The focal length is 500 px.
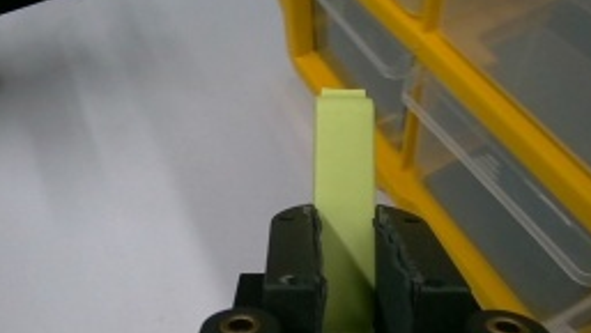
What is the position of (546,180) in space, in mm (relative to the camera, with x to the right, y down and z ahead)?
(90, 5, 179)

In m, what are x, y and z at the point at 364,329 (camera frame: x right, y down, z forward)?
(0.012, 0.029, 0.086)

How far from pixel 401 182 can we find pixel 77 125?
24.3cm

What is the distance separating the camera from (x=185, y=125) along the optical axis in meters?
0.365

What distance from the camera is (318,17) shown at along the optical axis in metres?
0.335

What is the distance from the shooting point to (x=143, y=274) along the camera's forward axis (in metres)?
0.292

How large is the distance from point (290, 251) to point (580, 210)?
134 mm

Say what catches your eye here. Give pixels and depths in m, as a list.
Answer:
- flat light-green strip (343, 235): 0.088 m

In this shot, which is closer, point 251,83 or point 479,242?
point 479,242

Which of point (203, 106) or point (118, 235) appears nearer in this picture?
point (118, 235)

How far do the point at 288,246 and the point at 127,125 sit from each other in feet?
1.046

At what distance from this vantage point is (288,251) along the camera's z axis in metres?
0.077

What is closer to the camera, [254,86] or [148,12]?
[254,86]

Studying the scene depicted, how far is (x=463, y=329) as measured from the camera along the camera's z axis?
66 mm

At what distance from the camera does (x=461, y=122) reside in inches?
8.28

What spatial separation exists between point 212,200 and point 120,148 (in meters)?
0.087

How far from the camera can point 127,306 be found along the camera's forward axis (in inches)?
11.02

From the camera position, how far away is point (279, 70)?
1.291 ft
